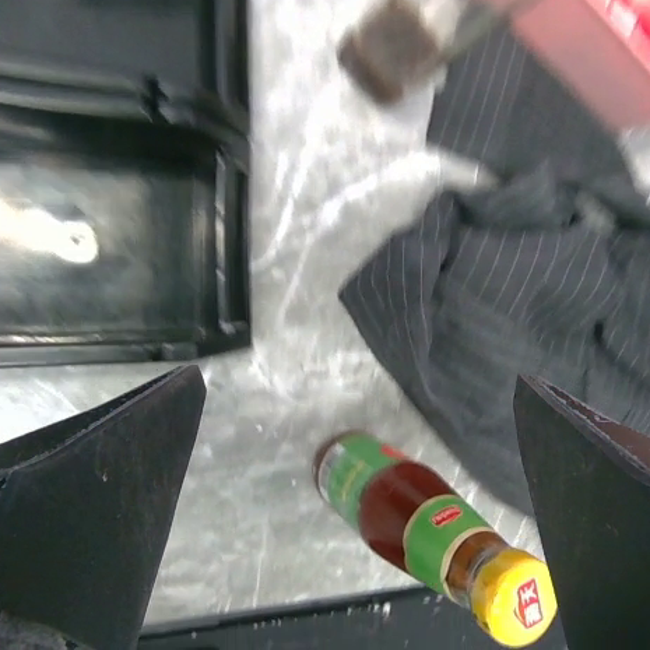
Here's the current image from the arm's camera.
> how far is the hand from the bottle seen at (401, 506) at the finger tips
(A) 0.131 m (B) 0.212 m
(A) 0.131 m
> Check whether the dark cloth seen at (547, 276) lies right of the TCP.
(A) Yes (B) No
(A) Yes
> Would a 0.082 m advance of the TCP along its approach vector fall short of the dark cloth seen at (547, 276)?
(A) Yes (B) No
(A) Yes
> Q: lateral offset of the black divided tray seen at (91, 97) from the end effector's fingertips.
(A) right by 0.121 m (B) left by 0.121 m
(B) left by 0.121 m
> What is the forward (approach-axis) distance from the jaw tips to the black divided tray seen at (91, 97)?
(A) 0.493 m (B) 0.923 m (C) 0.141 m (D) 0.263 m
(C) 0.141 m
